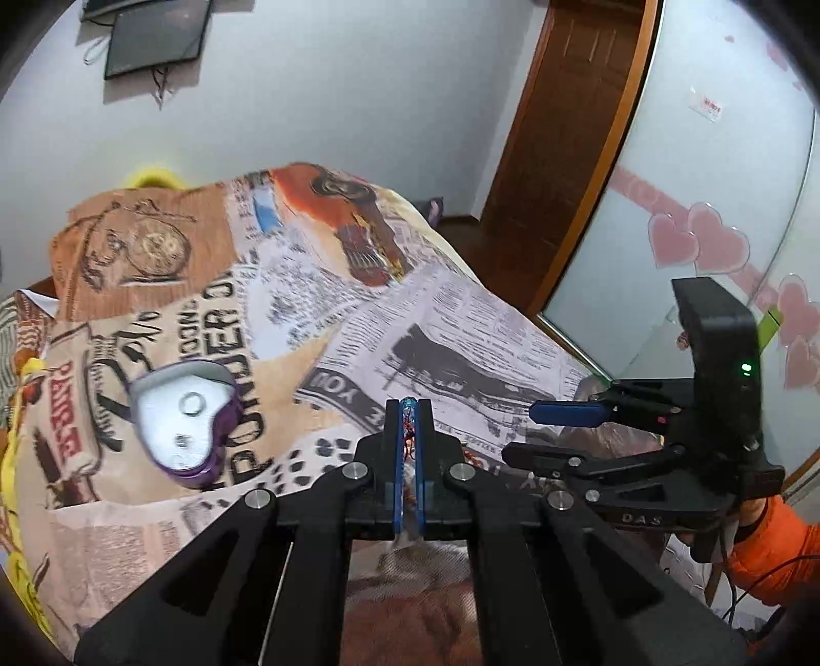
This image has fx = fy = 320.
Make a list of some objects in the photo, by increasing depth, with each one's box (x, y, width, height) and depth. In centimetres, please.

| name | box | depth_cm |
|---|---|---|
| silver ring | [179, 391, 28, 26] | 20.0 |
| purple heart-shaped box | [128, 359, 114, 130] | 20.3 |
| brown wooden door | [477, 0, 165, 311] | 155.2 |

